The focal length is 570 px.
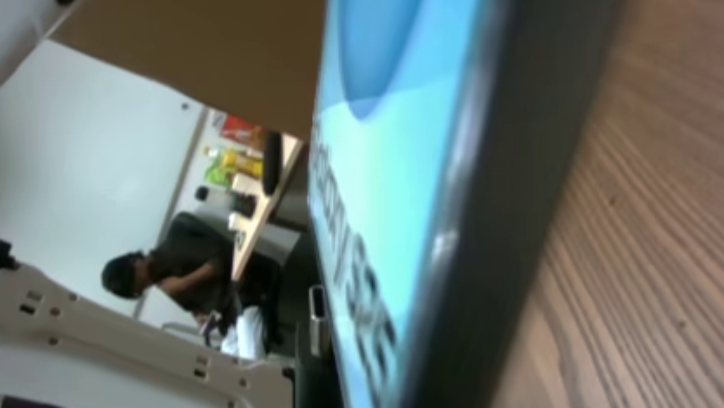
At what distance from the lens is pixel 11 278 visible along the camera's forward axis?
30.5cm

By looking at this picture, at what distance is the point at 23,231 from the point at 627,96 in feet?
9.619

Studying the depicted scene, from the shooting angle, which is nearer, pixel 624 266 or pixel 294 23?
pixel 624 266

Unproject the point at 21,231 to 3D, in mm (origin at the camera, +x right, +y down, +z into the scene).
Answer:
(-1695, 136, 2662)

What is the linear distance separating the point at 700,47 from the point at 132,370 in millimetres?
399

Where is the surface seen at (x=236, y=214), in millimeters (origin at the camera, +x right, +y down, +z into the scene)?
(-550, 47, 2438)

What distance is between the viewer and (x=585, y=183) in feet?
1.400

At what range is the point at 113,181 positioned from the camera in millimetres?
2675

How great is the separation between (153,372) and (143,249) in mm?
2685

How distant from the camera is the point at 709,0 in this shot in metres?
0.380

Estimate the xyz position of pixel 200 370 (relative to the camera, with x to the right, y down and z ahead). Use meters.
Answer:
(-0.104, 0.107, 0.348)

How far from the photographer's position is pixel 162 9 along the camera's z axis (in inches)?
28.00

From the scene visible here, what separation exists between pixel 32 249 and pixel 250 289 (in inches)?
44.91

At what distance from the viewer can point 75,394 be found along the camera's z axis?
12.15 inches

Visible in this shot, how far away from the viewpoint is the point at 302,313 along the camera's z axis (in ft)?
8.819

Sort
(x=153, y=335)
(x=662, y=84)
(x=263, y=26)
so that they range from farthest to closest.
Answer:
(x=263, y=26) → (x=662, y=84) → (x=153, y=335)

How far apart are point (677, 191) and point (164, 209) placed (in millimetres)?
2696

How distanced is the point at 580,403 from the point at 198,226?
2494 millimetres

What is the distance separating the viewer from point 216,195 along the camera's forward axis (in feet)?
7.944

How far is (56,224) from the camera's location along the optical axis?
8.793 ft

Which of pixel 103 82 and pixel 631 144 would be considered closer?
pixel 631 144

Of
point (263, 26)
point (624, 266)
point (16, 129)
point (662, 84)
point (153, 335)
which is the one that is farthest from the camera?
point (16, 129)

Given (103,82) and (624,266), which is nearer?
(624,266)
